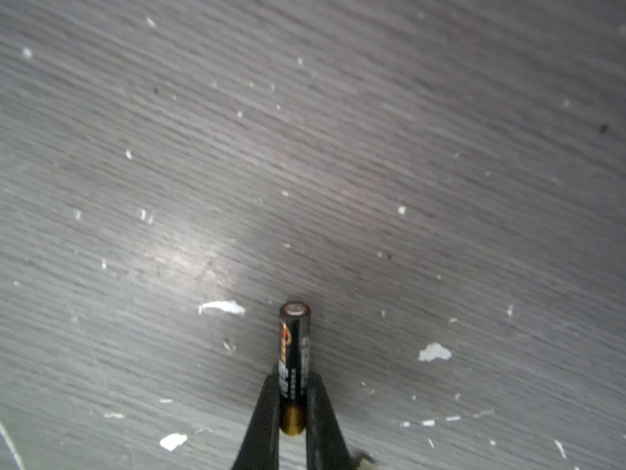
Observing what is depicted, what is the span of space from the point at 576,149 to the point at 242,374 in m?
0.12

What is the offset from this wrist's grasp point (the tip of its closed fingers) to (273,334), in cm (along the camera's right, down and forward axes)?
(-0.5, -1.9, -0.2)

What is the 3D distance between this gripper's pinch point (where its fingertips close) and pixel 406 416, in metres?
0.05

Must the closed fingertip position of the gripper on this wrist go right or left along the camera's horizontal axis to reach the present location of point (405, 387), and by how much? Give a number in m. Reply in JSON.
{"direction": "right", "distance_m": 0.042}

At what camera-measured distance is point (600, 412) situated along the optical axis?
104 millimetres

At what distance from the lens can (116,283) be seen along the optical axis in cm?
8.4

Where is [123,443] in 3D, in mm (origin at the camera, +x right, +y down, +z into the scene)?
(-77, 79, 99)

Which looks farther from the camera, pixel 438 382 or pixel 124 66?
pixel 438 382

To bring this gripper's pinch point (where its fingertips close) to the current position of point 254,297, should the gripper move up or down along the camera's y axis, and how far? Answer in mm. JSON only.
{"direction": "up", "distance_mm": 32}

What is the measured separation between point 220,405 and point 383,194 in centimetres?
9.3

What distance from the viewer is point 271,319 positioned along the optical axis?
0.09 meters

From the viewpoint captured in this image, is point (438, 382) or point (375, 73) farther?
point (438, 382)

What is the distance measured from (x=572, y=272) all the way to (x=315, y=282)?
82 millimetres

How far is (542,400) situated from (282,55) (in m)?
0.14

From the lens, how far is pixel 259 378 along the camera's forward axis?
95mm

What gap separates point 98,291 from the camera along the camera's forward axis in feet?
0.28

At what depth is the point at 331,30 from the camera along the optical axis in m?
0.07

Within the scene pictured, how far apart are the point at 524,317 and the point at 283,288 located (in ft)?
0.27

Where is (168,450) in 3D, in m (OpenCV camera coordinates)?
(-0.059, 0.082, 0.101)

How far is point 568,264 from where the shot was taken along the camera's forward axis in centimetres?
9.0

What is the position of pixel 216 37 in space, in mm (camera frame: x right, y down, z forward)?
(-26, -50, 70)

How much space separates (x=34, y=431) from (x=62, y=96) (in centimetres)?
12.2

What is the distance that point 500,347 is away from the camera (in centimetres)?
9.6

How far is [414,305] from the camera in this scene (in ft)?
0.30
